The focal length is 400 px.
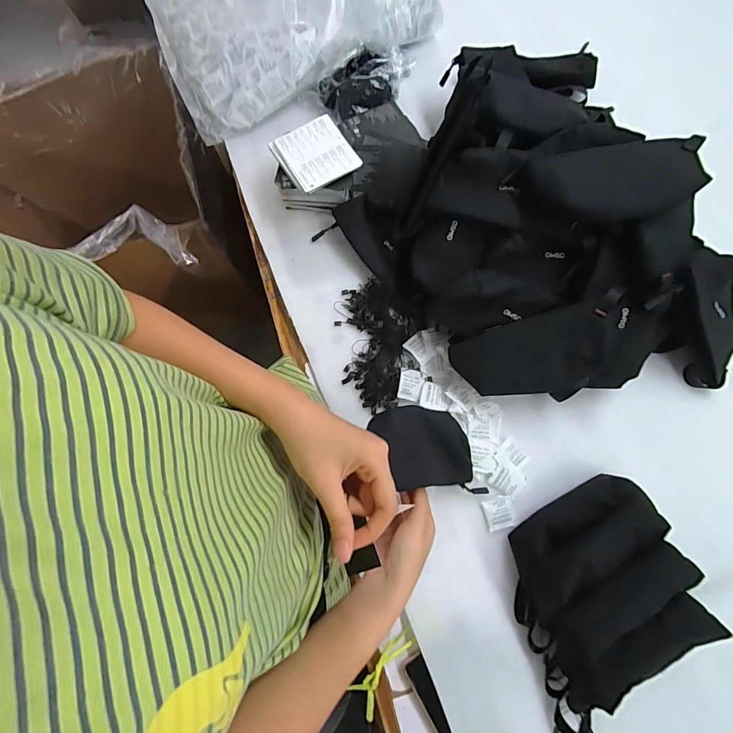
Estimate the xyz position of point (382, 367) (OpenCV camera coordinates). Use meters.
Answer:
(0.023, 0.001, 0.569)

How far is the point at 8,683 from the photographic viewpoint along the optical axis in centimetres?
14.5

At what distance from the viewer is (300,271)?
2.018 ft

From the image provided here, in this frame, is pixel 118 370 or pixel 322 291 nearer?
pixel 118 370

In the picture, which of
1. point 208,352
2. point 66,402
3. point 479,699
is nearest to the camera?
point 66,402

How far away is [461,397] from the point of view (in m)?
0.556

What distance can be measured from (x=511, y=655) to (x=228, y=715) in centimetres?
39.8

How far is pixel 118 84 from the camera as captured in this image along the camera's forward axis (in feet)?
3.160

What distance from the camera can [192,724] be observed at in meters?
0.182

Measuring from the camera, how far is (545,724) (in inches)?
18.09

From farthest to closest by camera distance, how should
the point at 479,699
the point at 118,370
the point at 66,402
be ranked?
the point at 479,699 > the point at 118,370 > the point at 66,402

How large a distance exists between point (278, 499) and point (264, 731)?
0.627ft

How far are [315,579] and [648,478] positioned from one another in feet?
1.525

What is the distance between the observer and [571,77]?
663 mm

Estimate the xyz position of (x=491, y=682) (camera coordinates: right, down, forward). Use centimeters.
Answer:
(14.5, 36.5, 46.4)

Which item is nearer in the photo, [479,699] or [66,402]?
[66,402]

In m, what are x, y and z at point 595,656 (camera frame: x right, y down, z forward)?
(0.241, 0.306, 0.424)

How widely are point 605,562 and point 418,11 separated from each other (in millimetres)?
867

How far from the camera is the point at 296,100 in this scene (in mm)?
667

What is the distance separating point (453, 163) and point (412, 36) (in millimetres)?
385

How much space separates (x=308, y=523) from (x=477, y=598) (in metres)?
0.290

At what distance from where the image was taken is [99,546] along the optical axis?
17.9 centimetres
